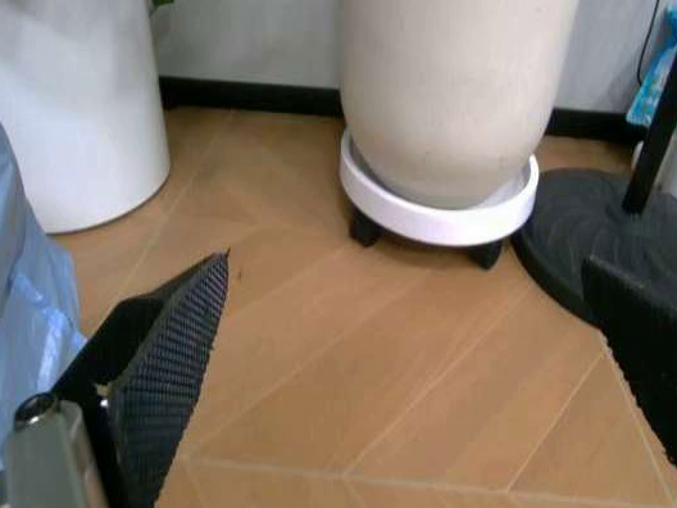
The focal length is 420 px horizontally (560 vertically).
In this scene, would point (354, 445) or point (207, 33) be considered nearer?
point (354, 445)

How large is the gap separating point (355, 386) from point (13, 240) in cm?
43.3

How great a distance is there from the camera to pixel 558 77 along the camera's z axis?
0.641m

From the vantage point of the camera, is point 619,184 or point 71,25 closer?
point 71,25

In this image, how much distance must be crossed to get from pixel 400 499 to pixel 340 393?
14.0 cm

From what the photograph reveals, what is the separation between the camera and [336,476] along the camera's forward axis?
509mm

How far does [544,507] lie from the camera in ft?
1.578

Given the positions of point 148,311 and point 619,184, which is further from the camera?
point 619,184

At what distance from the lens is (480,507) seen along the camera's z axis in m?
0.482

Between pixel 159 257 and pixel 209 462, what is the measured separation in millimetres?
358

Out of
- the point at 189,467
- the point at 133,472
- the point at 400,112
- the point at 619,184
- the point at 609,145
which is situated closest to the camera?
the point at 133,472

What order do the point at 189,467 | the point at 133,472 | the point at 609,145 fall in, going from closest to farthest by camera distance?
the point at 133,472 < the point at 189,467 < the point at 609,145

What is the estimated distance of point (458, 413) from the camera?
564 millimetres

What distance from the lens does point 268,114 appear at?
117.5 cm

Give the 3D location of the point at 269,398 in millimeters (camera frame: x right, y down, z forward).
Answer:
(-94, 151, 582)

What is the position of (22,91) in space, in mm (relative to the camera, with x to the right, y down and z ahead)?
(-503, -194, 686)

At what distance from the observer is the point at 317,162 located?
100.7 centimetres

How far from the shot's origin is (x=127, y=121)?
80.2 centimetres

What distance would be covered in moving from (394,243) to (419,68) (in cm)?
28.7

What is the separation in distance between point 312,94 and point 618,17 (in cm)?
79.9

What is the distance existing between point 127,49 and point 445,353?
686 millimetres

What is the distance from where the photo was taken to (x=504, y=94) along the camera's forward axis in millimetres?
587

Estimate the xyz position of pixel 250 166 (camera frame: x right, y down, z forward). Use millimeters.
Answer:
(-204, -155, 991)
